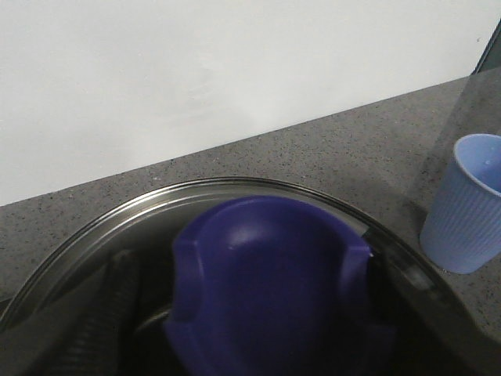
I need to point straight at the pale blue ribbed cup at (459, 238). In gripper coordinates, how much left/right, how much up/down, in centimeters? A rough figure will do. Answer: Right 17 centimeters; down 9 centimeters.
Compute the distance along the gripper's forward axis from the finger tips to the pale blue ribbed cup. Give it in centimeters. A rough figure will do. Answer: Approximately 18 centimeters.
